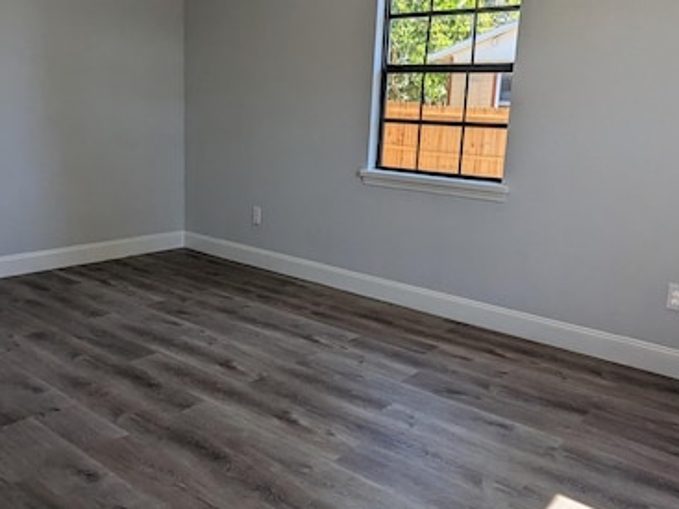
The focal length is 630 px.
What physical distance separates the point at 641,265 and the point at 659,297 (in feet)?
0.54

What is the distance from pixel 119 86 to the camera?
4465 millimetres

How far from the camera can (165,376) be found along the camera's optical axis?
2.75 m

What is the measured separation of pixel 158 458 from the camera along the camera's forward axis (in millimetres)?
2129

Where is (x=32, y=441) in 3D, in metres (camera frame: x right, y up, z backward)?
(-1.07, -0.65, -2.18)

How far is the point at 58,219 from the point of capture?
14.1 feet

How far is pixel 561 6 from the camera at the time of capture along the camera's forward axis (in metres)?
3.07

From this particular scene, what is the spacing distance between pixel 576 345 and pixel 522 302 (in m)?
0.34

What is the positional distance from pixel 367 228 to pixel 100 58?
7.26 feet

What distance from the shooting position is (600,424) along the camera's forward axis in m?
2.54

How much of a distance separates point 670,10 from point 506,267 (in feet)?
4.69

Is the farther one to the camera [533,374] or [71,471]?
[533,374]

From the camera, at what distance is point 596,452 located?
91.8 inches

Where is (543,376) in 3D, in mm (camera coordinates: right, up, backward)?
(934, -561, -2961)

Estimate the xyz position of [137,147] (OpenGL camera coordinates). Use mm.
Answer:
(-1515, 806, -4676)

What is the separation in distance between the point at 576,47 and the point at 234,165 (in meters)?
2.53

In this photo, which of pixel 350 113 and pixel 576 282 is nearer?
pixel 576 282

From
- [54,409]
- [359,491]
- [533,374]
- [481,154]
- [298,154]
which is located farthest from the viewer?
[298,154]

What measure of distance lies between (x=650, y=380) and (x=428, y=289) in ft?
4.17

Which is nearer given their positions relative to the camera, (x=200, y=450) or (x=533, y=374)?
(x=200, y=450)

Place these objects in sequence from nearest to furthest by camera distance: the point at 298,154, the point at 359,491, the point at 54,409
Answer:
the point at 359,491
the point at 54,409
the point at 298,154

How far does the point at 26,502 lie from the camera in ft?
6.11

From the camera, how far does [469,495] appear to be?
2022 millimetres
